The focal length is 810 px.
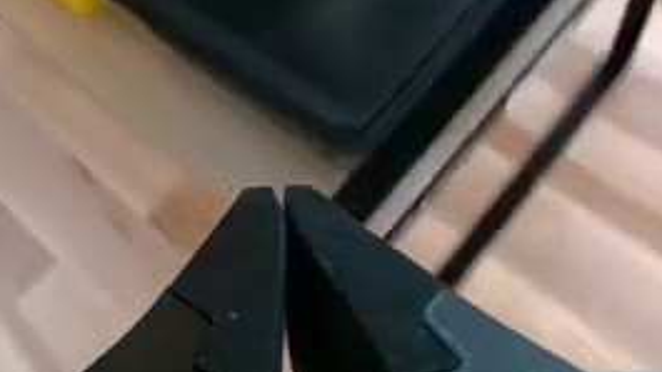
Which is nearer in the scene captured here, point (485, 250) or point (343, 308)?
point (343, 308)

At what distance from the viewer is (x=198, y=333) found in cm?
6.6

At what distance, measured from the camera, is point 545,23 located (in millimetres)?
222

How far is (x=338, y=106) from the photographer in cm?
17.5

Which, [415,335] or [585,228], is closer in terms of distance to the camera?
[415,335]

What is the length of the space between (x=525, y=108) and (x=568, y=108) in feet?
0.062

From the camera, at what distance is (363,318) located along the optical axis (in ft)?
0.236

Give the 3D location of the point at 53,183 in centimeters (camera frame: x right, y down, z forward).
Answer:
(-14.8, -0.1, 41.8)

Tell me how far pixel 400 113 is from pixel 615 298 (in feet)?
0.732

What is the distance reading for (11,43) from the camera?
459 millimetres

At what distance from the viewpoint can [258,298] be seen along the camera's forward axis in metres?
0.074

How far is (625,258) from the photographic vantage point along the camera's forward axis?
0.373 m

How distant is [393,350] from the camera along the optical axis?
2.63 inches

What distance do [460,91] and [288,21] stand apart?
6.5 cm

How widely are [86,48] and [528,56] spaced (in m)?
0.144

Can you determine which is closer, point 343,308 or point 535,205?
point 343,308

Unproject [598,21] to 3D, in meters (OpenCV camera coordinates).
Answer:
(0.128, -0.081, 0.409)

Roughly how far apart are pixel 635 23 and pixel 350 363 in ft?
1.125

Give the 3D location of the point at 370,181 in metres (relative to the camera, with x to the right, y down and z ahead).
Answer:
(0.009, -0.002, 0.194)

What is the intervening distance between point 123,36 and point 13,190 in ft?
0.621

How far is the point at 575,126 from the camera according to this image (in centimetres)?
39.6
